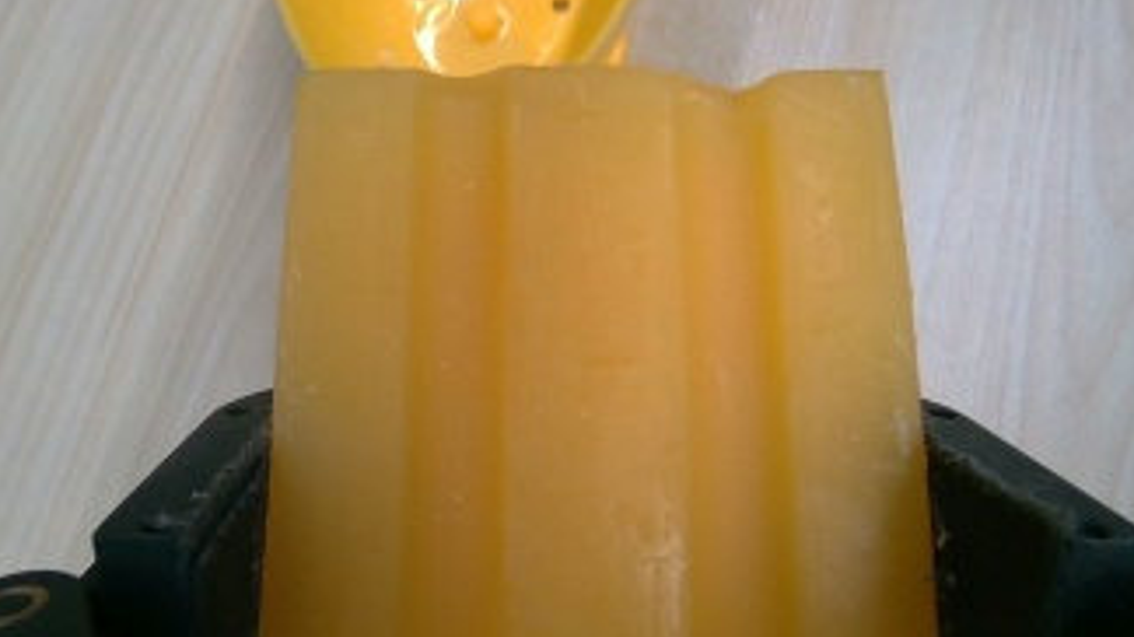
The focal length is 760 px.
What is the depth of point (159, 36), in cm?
20.3
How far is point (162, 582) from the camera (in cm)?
6.5
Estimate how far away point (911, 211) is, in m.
0.178
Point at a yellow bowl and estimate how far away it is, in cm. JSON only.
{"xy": [460, 15], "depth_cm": 18.2}
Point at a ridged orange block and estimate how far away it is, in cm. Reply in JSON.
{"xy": [593, 453], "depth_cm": 7.6}
